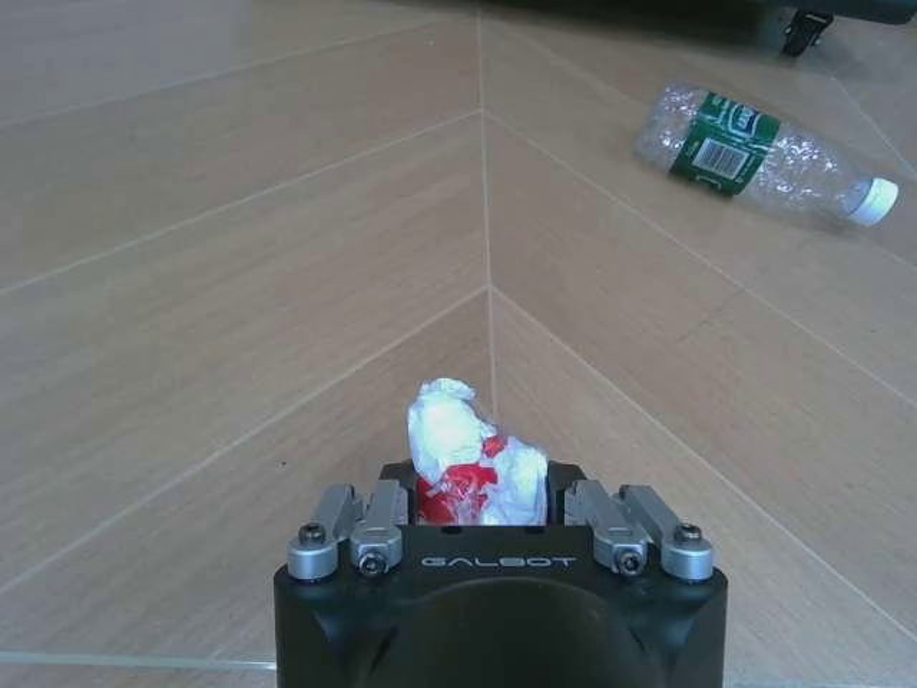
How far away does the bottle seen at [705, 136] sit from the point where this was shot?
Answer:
Around 39.3 centimetres.
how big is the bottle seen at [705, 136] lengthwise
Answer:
around 18.1 centimetres
